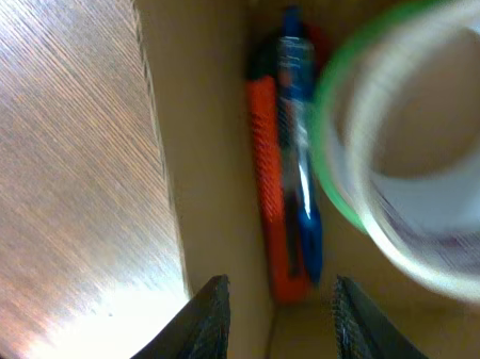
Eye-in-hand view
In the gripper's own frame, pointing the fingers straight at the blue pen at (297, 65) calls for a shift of 0.6 cm to the right and 4.9 cm up.
